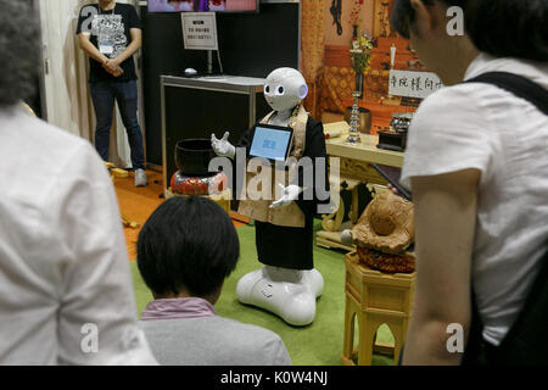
please estimate depth for the humanoid robot
Answer in a sentence.
The humanoid robot sits 4.11 meters from the camera.

Which one is less deep in the scene, the flat screen monitor @ [272, 141] or the point at [330, 55]? Answer in a sentence.
Of the flat screen monitor @ [272, 141] and the point at [330, 55], the camera is closer to the flat screen monitor @ [272, 141].

Along the viewing direction, how far away is the flower arrangement @ [362, 54]? Answer in a sentence.
From the viewpoint of this photo, the flower arrangement @ [362, 54] is 4.97 meters away.

What depth does the camera see the point at [443, 330] at? Answer in a sentence.
The distance between the lens and the point at [443, 330] is 2.30 meters.

Is the distance from the camera to the black urn smaller than the distance from the camera to the point at [361, 17]?
yes

Need depth of the point at [15, 199] from the camera. Answer in a sentence.
From where the picture was taken, the point at [15, 199] is about 2.06 meters away.

I want to know how far the flat screen monitor @ [272, 141] is from the black urn @ [194, 157]. Answer in a sentence.
Measured point to point, the flat screen monitor @ [272, 141] and the black urn @ [194, 157] are 0.56 meters apart.

